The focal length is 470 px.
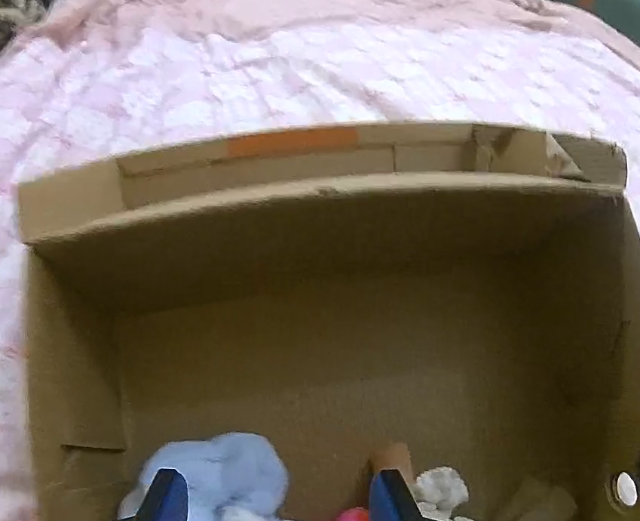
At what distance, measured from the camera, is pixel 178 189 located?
1.122 ft

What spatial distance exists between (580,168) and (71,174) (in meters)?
0.288

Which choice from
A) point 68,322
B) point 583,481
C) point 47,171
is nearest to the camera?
point 68,322

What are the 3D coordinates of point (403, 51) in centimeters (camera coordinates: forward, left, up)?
(69.8, -13.9, 34.4)

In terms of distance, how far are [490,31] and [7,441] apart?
104.6 centimetres

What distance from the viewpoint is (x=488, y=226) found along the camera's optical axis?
0.734 ft

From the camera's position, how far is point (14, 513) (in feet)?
0.692

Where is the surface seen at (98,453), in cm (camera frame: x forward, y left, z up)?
(19.2, 10.8, -9.0)

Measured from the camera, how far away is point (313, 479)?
228 mm

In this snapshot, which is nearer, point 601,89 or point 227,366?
point 227,366

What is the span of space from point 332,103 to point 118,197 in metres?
0.305

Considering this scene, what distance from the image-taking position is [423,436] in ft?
0.797

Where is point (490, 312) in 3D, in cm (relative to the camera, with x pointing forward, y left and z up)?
(27.7, -10.7, -2.9)

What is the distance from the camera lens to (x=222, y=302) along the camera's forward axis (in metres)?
0.265

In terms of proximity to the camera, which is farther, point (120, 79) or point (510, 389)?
point (120, 79)

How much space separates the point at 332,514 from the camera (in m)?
0.221

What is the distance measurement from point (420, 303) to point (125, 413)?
18.5cm

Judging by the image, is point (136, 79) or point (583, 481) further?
point (136, 79)

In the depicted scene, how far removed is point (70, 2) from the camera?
68.7 centimetres

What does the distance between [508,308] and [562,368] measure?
5.3 cm

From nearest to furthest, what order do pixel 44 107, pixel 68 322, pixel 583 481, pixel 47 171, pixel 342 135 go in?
1. pixel 68 322
2. pixel 583 481
3. pixel 342 135
4. pixel 47 171
5. pixel 44 107

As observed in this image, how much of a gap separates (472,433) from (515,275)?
10.6 cm

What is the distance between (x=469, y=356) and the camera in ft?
0.869
